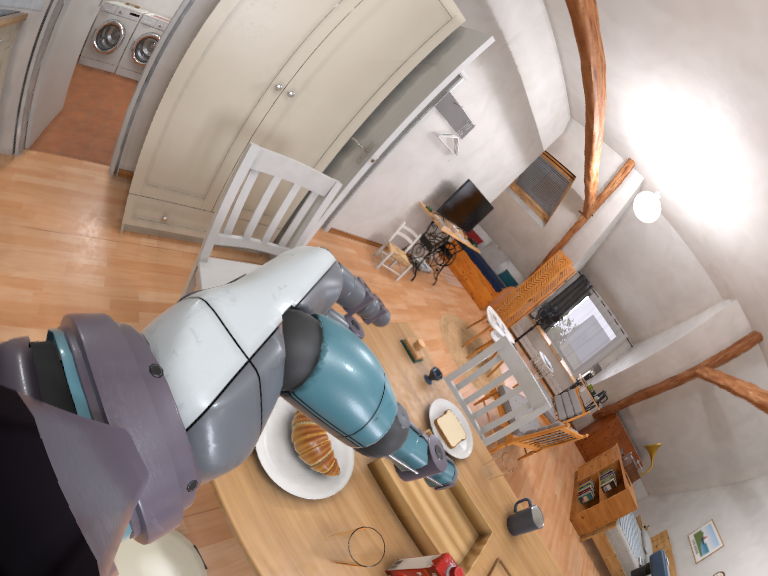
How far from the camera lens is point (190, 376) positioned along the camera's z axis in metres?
0.06

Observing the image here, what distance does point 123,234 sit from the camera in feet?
3.70

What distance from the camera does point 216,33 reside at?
2.286 ft

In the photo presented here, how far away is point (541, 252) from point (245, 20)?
5.32 meters

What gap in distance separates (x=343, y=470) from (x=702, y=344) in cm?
480.7

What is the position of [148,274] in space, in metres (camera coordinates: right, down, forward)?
(-1.202, -0.069, 1.144)

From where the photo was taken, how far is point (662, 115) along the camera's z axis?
142.0cm

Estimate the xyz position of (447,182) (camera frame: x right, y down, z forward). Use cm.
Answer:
(73.9, -122.9, 318.2)

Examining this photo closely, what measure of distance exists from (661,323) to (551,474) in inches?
131.00

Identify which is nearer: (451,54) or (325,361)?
(325,361)

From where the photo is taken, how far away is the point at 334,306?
213.5cm

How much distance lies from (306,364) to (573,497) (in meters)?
4.48

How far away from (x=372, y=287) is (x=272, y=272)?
2.65m

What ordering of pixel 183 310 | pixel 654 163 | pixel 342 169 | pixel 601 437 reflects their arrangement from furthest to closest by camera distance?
pixel 601 437 → pixel 654 163 → pixel 342 169 → pixel 183 310

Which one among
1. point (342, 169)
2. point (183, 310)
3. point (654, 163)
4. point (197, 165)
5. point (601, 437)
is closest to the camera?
point (183, 310)

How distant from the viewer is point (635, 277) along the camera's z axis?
370.0cm

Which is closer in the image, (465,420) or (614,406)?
(465,420)

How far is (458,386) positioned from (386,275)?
1963 mm

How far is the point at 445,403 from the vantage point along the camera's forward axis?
83.1 cm

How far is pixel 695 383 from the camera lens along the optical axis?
232.7cm

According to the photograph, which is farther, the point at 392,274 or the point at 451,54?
the point at 392,274

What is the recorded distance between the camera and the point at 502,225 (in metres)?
5.43

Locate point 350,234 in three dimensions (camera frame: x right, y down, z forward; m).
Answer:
(-0.363, -0.580, 3.103)
